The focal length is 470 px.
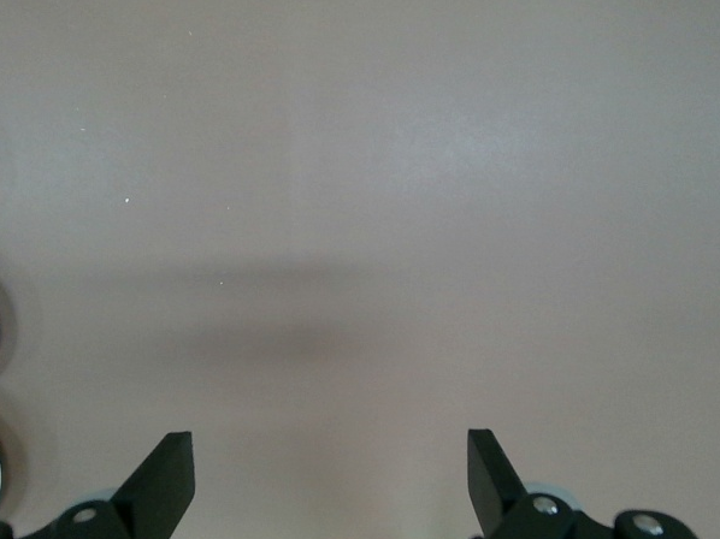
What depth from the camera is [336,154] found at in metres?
0.578

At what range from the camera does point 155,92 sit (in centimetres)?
57.5

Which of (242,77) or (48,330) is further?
(48,330)

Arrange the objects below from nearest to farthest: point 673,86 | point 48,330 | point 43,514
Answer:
point 673,86 → point 48,330 → point 43,514

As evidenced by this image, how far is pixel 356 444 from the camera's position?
0.638 metres

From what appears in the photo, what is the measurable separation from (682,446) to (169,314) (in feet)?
2.329

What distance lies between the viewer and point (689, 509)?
0.632 m

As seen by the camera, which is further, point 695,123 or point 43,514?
point 43,514

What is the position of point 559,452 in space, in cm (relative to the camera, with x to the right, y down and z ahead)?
(27.1, 25.0, 62.8)

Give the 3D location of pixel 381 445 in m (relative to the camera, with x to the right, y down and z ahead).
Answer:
(0.029, 0.242, 0.637)

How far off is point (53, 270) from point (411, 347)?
486 mm

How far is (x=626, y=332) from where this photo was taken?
0.597 meters

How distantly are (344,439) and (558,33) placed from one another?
22.84 inches

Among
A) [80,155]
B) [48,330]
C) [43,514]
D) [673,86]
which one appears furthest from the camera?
[43,514]

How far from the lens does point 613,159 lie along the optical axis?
56.4 cm

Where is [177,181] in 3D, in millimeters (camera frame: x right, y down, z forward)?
(-232, -112, 591)

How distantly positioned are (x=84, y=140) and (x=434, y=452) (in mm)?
615

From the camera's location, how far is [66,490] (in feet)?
2.195

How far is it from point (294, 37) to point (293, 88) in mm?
59

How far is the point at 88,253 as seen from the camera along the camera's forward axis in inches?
24.05

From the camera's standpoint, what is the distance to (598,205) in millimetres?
573

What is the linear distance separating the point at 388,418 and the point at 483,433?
20.11 inches

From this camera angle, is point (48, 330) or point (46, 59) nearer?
point (46, 59)
